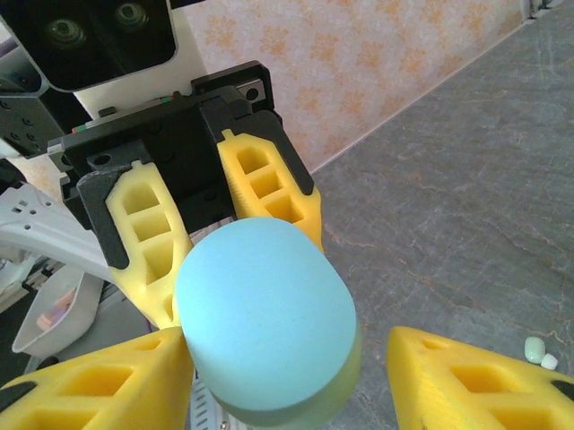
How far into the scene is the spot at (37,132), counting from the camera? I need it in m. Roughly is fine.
0.22 meters.

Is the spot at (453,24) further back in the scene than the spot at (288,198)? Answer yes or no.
Yes.

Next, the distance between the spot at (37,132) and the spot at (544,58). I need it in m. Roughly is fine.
0.67 meters.

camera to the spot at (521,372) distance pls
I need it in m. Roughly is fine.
0.07 meters.

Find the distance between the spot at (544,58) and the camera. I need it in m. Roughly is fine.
0.54 meters.

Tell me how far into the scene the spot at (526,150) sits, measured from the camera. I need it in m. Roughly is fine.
0.44 meters.

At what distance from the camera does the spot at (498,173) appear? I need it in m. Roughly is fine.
0.44 meters.

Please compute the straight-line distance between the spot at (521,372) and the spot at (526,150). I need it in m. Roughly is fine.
0.47 meters.

